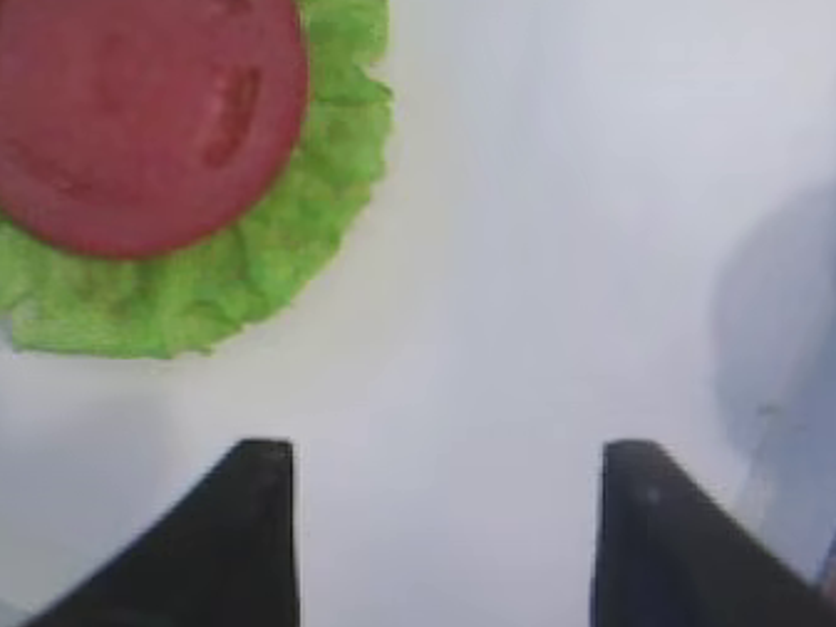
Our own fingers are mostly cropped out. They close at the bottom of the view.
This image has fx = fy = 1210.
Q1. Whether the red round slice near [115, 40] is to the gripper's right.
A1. No.

